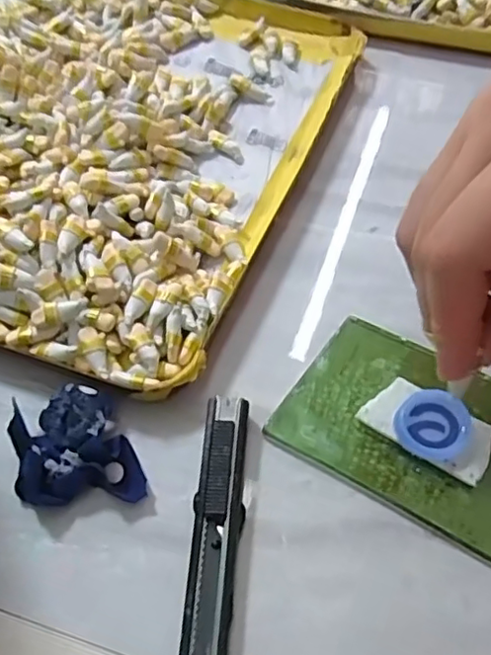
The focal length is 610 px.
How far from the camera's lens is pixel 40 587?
19.5 centimetres

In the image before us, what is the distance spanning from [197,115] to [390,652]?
0.841 ft

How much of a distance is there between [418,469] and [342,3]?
26.9 cm

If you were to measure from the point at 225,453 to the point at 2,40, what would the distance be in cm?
25.1

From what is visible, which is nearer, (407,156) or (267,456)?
(267,456)

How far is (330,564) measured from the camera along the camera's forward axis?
20.0 centimetres

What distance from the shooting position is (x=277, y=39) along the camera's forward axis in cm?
35.9

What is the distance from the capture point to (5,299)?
24.4 cm

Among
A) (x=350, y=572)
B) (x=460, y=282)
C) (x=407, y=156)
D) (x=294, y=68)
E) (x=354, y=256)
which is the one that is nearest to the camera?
(x=460, y=282)

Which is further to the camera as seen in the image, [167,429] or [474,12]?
[474,12]

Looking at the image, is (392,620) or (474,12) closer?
(392,620)

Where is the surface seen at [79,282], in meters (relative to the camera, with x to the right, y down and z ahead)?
(-0.064, -0.017, 0.243)

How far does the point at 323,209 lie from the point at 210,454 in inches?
5.47

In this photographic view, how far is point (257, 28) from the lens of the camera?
361 mm

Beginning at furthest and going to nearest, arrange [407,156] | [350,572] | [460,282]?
[407,156] > [350,572] > [460,282]

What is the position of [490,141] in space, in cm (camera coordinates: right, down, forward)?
(6.4, -4.8, 17.0)

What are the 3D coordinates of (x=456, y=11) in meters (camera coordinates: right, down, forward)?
(0.112, -0.164, 0.354)

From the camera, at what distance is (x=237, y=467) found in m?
0.211

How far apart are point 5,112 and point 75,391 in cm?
15.9

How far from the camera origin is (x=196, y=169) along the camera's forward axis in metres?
0.305

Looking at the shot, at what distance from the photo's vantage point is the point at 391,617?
19.0 centimetres

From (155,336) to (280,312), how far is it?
5.5cm

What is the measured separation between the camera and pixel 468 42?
355 mm
